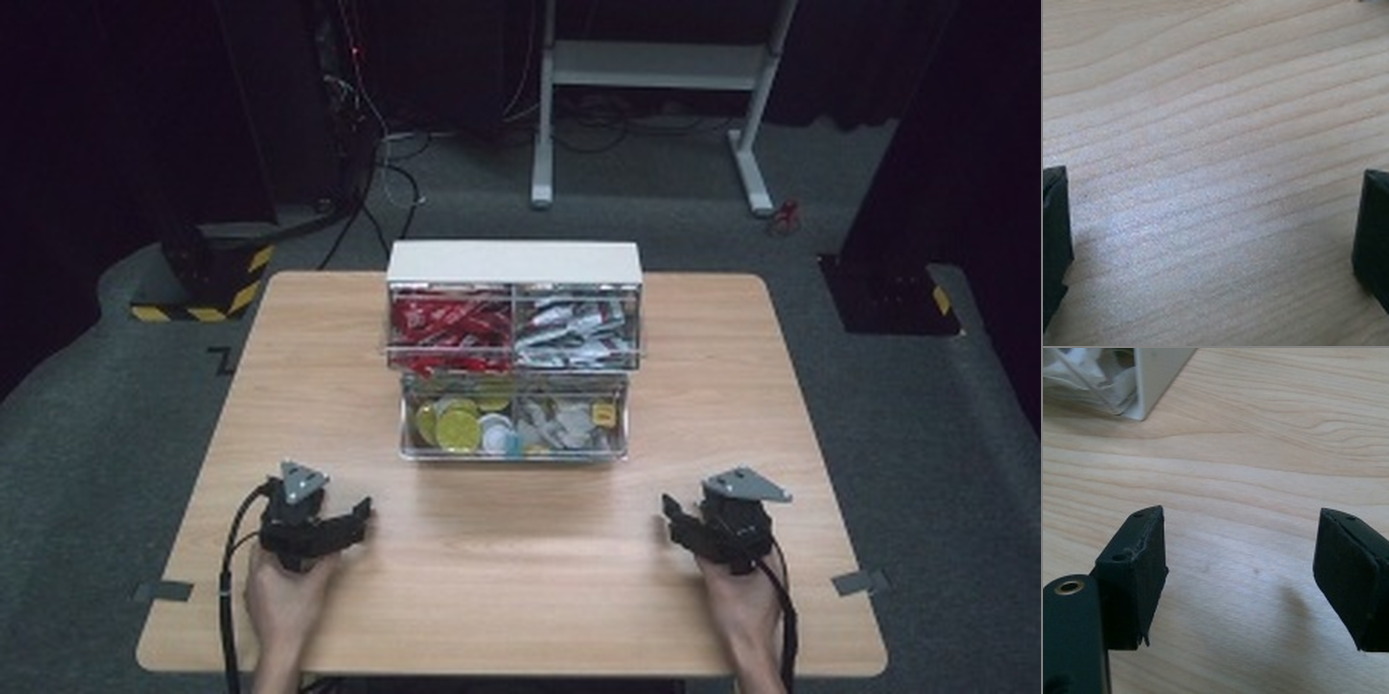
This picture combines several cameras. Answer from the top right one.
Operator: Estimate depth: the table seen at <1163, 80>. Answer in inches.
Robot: 5.2 inches.
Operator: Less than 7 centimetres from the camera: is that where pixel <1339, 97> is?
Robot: Nope.
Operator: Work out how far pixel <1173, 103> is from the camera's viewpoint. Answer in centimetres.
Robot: 13.0 centimetres.
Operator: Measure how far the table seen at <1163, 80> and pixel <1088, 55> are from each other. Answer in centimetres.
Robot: 2.5 centimetres.
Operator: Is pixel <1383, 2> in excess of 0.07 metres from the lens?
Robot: Yep.
